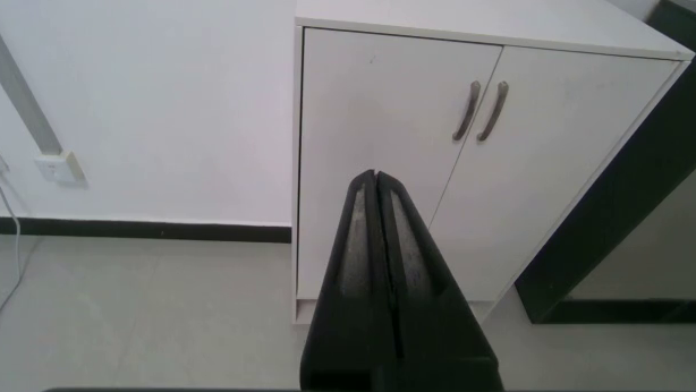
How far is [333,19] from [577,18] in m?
0.367

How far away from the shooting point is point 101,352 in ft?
2.818

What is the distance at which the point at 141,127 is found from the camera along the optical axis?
82.3cm

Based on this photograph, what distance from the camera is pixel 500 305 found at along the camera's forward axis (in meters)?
1.071

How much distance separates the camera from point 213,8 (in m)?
0.662

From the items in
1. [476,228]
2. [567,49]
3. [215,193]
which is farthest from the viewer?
[215,193]

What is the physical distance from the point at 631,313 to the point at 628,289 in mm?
181

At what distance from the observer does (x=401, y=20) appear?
1.417 feet

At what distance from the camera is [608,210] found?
78.8 centimetres

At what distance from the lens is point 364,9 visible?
17.45 inches

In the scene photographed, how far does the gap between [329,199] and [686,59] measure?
1.705 feet

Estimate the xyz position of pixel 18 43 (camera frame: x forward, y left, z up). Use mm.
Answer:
(685, 611, 282)

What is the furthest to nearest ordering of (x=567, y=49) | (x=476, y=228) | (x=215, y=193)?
(x=215, y=193)
(x=476, y=228)
(x=567, y=49)

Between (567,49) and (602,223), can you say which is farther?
(602,223)

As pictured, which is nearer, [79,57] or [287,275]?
[79,57]

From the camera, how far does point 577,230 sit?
2.863 feet

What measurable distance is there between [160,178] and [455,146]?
0.736 meters

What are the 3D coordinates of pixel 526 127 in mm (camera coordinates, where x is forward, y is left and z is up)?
(541, -259, 100)

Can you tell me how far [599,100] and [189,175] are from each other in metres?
0.858

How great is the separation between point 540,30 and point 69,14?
767mm

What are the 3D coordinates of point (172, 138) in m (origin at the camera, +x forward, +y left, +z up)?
(0.849, 0.402, 0.132)

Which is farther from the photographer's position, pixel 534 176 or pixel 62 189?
pixel 62 189

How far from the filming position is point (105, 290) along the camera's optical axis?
0.963 metres
